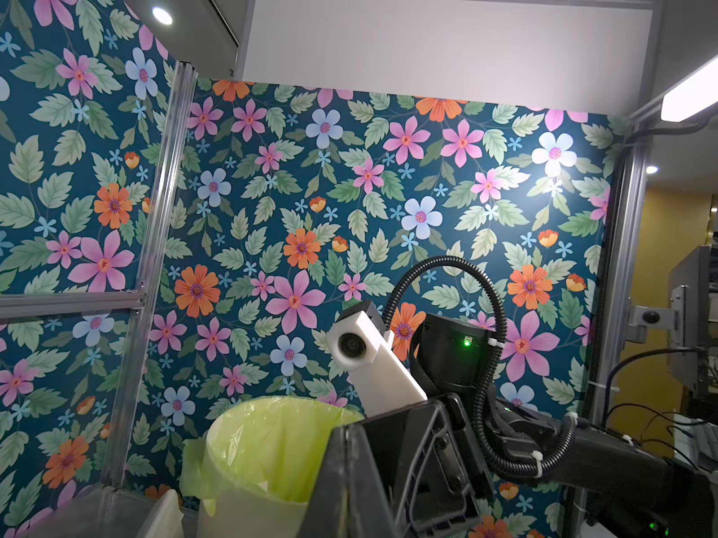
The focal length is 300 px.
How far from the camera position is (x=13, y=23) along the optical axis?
0.42 meters

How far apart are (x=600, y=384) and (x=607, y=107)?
561 mm

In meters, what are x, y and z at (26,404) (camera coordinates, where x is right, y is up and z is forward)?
(-0.575, -0.219, 0.503)

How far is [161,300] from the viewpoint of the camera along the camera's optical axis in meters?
0.72

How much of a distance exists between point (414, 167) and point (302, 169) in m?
0.27

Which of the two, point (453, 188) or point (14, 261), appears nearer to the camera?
point (14, 261)

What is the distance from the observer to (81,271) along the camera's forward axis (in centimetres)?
57.2

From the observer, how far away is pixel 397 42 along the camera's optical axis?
76.1 cm

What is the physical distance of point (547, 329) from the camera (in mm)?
649

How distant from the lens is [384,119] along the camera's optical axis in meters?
0.71

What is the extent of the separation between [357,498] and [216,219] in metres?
0.76

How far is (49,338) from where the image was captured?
0.53 metres

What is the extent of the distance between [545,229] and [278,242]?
0.60 meters

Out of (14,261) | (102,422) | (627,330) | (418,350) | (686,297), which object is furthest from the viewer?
(102,422)

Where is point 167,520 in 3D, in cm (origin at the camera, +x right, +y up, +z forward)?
(-20.3, -25.0, 31.1)

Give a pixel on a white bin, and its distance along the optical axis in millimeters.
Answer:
[262, 448], 510 millimeters

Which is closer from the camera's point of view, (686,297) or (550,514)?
(686,297)

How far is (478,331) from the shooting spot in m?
0.27
